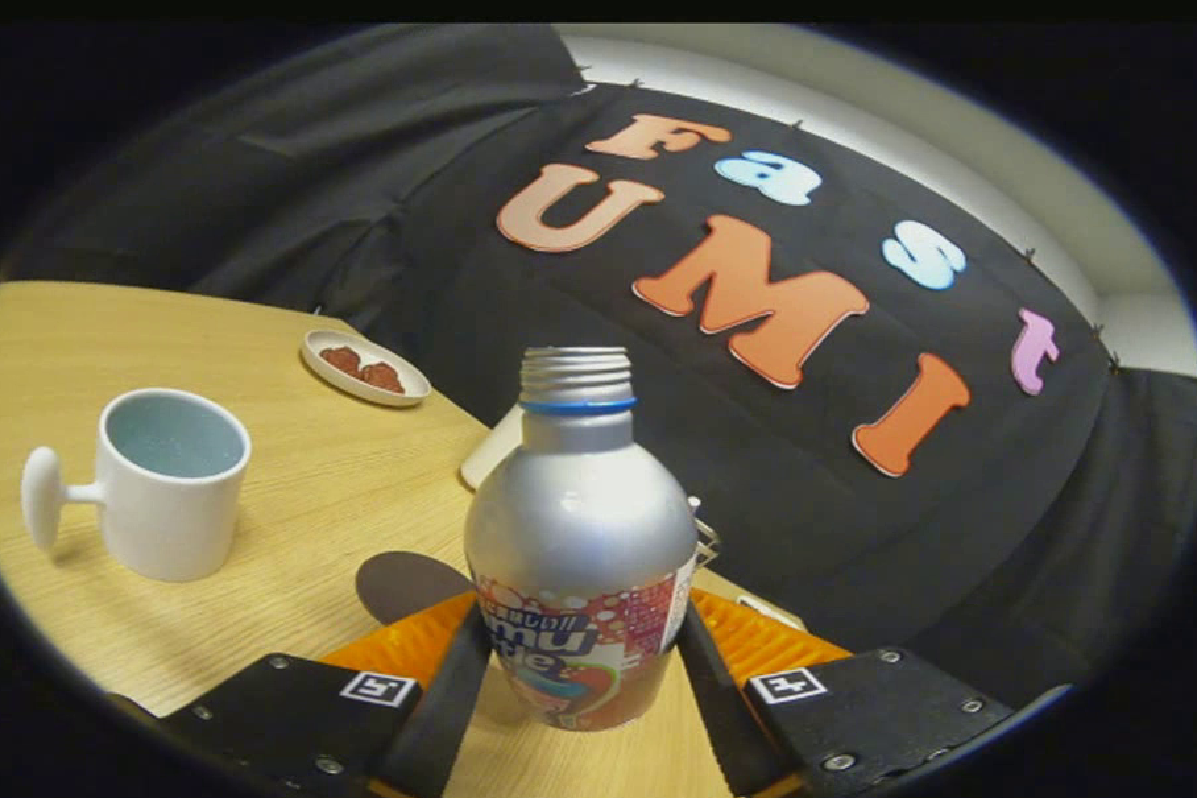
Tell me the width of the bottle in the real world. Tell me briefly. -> 5.9 cm wide.
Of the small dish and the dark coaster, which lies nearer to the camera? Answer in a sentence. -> That would be the dark coaster.
